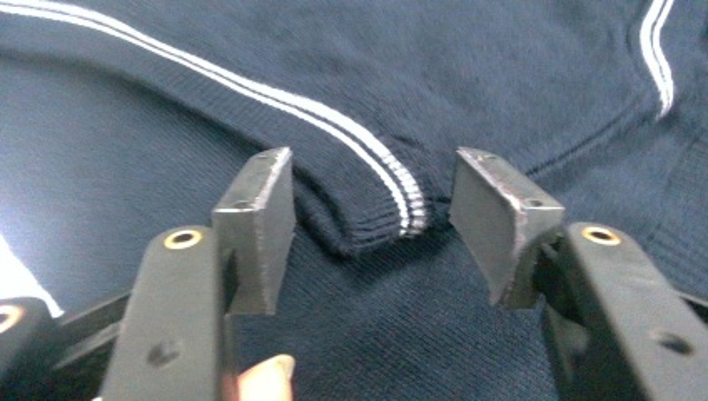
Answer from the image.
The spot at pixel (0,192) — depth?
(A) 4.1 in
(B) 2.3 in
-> (A) 4.1 in
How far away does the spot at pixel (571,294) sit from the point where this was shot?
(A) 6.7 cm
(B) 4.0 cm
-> (A) 6.7 cm
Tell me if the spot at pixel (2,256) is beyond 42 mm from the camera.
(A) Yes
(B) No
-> (A) Yes
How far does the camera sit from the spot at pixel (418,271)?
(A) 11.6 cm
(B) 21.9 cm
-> (A) 11.6 cm
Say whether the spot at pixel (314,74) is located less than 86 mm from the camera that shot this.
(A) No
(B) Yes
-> (A) No
